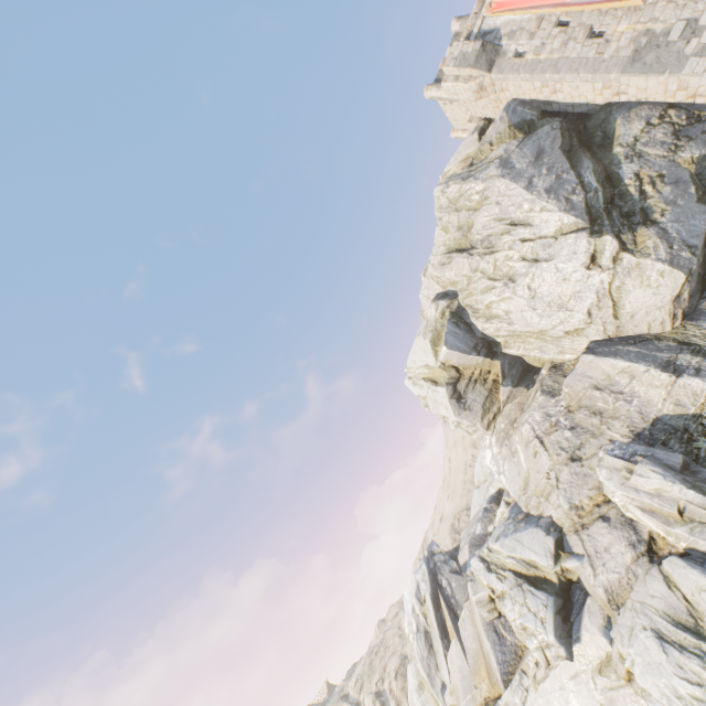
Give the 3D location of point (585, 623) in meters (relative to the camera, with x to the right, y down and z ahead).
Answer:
(8.54, 9.96, 12.98)

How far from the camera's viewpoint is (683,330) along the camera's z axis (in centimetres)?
1434

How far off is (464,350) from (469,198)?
361 inches

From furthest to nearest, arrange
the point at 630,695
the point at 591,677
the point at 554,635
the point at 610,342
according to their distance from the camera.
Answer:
the point at 610,342, the point at 554,635, the point at 591,677, the point at 630,695

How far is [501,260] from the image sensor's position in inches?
778

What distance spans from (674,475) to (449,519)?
41305mm

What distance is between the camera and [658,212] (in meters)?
14.9

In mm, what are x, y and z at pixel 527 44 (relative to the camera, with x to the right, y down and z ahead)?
(9264, -16336, 18703)

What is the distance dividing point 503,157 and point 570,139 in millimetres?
3376

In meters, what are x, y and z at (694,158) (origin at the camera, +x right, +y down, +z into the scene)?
(14.73, -8.40, 15.23)

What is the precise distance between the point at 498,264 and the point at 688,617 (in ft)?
52.6

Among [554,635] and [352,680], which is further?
[352,680]

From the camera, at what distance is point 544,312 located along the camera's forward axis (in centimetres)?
1811

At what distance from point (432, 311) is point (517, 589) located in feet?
52.5

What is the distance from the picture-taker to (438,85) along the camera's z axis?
27.0 meters

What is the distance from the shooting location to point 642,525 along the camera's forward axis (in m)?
12.4

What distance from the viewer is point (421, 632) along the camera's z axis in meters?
21.2

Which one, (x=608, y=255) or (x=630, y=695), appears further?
(x=608, y=255)

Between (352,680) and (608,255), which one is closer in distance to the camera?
(608,255)

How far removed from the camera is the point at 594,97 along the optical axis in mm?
18188

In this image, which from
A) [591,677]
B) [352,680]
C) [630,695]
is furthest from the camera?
[352,680]

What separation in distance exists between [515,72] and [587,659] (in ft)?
87.5

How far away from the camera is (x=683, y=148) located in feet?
51.0
